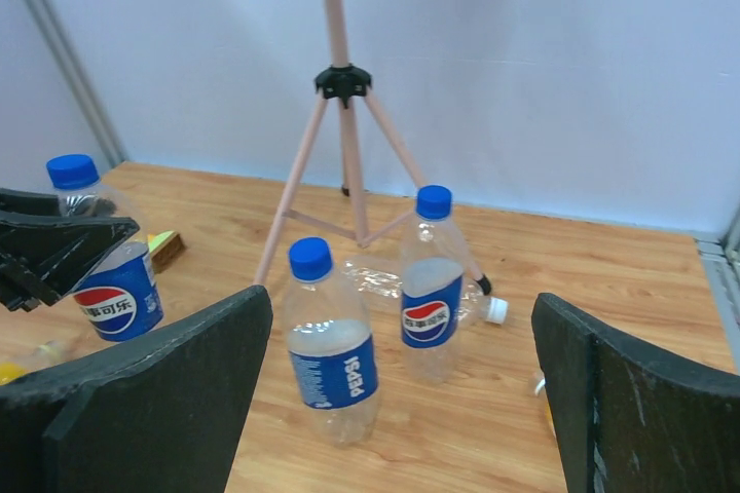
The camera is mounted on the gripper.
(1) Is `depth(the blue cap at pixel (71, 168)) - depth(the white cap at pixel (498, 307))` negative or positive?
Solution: Negative.
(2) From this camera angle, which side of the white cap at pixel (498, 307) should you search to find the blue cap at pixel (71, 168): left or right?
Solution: Left.
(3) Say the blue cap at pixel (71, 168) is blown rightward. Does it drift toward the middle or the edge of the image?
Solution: The middle.
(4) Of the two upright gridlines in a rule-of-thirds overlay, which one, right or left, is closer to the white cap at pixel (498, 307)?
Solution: Right.
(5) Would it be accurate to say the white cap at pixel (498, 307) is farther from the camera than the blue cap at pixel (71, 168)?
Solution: Yes.
